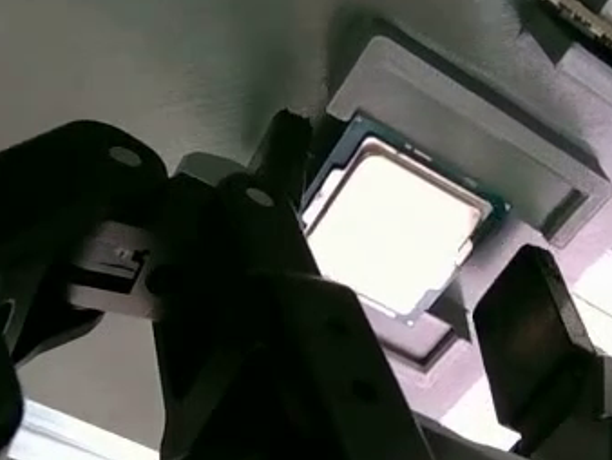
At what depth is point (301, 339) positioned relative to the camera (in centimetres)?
8.3

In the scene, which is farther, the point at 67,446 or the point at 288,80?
the point at 67,446

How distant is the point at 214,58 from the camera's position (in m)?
0.14

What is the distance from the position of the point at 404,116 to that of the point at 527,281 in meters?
0.04

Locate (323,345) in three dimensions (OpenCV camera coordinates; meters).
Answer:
(0.002, 0.014, 0.084)

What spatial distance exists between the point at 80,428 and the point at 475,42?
0.15m

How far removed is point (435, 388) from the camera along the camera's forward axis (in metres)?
0.18

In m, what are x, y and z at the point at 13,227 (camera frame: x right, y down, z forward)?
(-0.035, 0.000, 0.089)

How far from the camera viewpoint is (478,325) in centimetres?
15.0

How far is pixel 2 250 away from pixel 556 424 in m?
0.08

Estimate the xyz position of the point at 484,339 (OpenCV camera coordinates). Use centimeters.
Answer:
(3.7, 2.3, 14.5)

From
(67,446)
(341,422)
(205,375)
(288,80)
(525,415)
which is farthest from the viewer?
(67,446)

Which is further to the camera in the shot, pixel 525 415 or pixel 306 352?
pixel 525 415

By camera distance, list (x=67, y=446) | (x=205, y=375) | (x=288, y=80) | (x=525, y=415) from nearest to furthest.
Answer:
(x=205, y=375)
(x=525, y=415)
(x=288, y=80)
(x=67, y=446)

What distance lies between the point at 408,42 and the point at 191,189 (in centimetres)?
5.0

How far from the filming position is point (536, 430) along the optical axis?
117 millimetres

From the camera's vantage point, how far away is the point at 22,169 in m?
0.10

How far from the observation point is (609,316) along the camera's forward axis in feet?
0.58

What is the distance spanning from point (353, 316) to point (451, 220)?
0.06 metres

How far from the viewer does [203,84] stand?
145 millimetres

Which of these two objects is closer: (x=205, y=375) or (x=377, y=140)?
(x=205, y=375)

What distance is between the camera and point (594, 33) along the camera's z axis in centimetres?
11.3

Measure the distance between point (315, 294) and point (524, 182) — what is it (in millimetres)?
67
